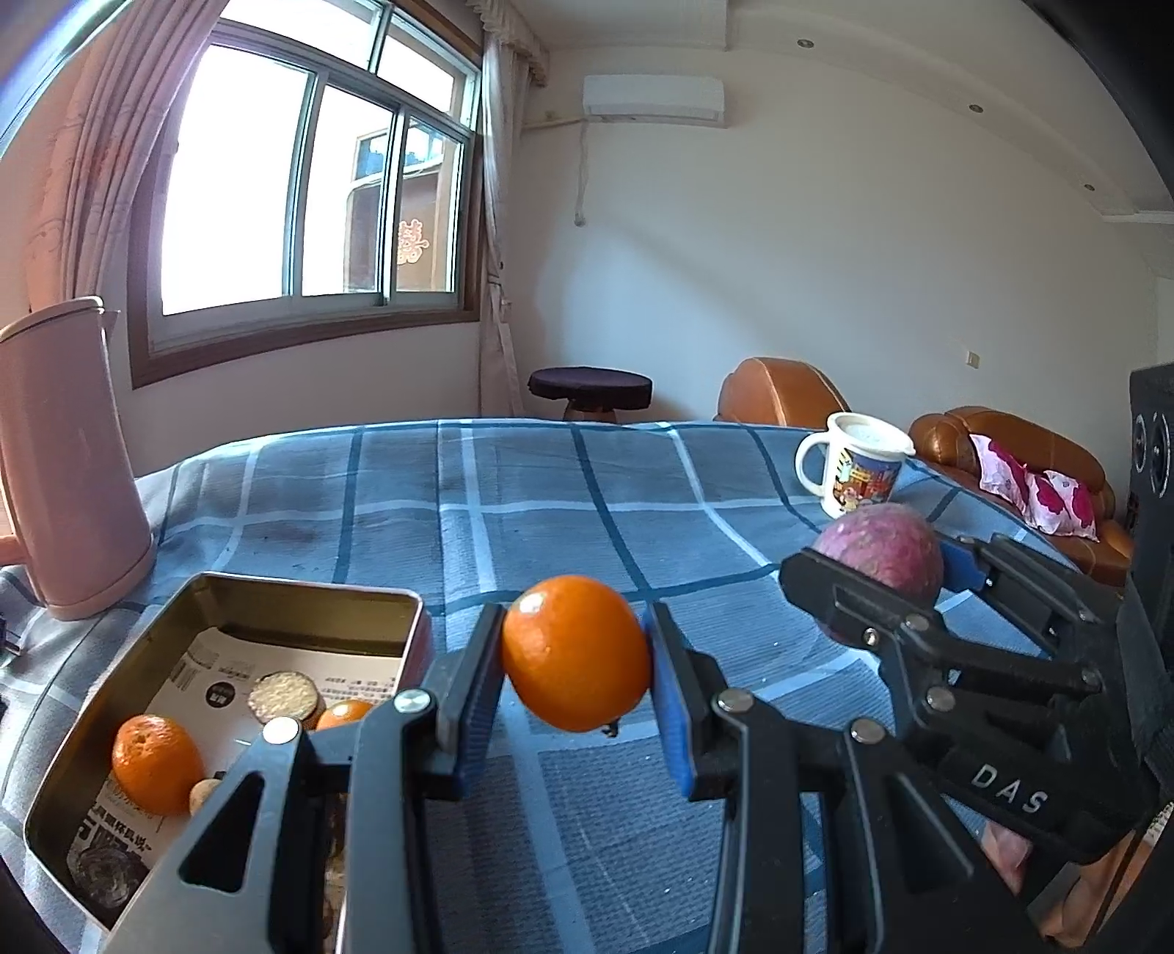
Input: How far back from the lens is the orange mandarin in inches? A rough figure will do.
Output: 4 in
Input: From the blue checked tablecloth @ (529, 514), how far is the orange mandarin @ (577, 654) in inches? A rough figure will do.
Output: 10 in
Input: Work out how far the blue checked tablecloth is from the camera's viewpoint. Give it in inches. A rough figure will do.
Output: 14 in
